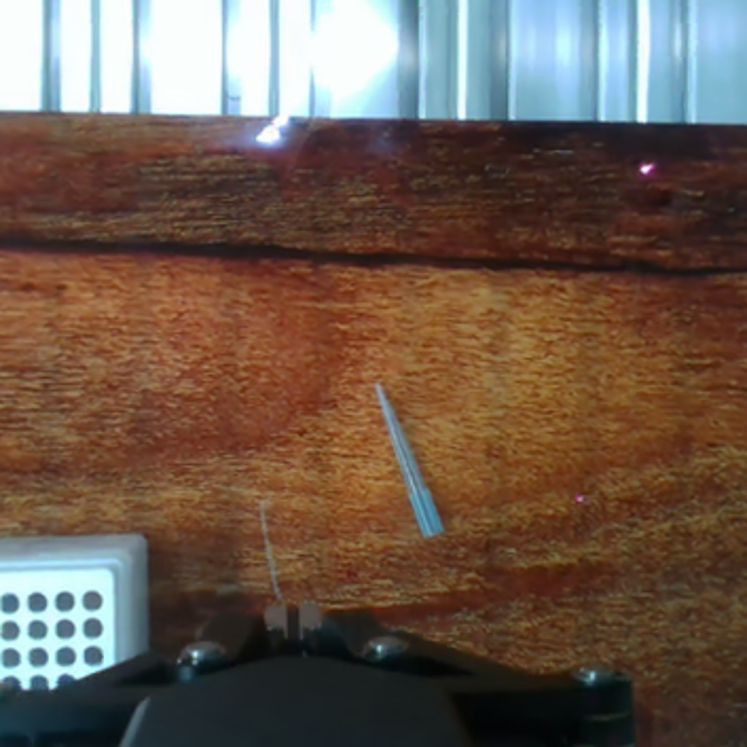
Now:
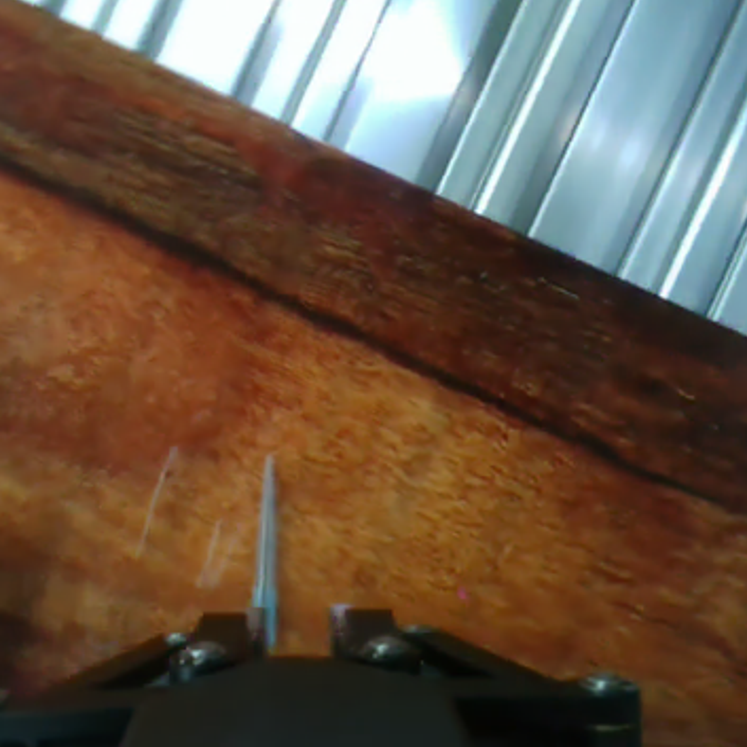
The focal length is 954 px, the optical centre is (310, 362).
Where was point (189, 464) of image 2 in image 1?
[315, 417]
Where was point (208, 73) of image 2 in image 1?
[195, 106]
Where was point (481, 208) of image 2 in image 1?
[462, 114]
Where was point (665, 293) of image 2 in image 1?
[642, 118]
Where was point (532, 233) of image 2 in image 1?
[512, 117]
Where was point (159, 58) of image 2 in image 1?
[152, 110]
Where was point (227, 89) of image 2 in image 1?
[217, 111]
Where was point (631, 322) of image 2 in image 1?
[624, 153]
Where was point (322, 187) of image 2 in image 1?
[328, 152]
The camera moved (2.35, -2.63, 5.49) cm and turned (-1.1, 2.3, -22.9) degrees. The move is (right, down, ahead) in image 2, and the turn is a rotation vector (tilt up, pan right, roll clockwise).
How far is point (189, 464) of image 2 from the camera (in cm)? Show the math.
Match in image 1: (315, 417)
Lens distortion: small
Without the rotation = (315, 417) rotated by (1.1, -2.3, 22.9) degrees = (260, 389)
Disparity in y = 389 - 464 = -75 px
Pixels from centre = 389 - 362 = 27 px
Depth = (focal length * move down - pixels from centre * move ahead) / disparity = (954 * (-2.63) - 27 * 5.49) / (-75) = (-2509.02 - 148.23) / (-75) = -2657.25 / (-75) = 35.4 cm
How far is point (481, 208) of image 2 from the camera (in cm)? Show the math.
Match in image 1: (462, 114)
Lens distortion: small
Without the rotation = (462, 114) rotated by (1.1, -2.3, 22.9) degrees = (512, 168)
Disparity in y = 168 - 208 = -40 px
Pixels from centre = 168 - 362 = -194 px
Depth = (focal length * move down - pixels from centre * move ahead) / disparity = (954 * (-2.63) - (-194) * 5.49) / (-40) = (-2509.02 - (-1065.06)) / (-40) = -1443.96 / (-40) = 36.1 cm
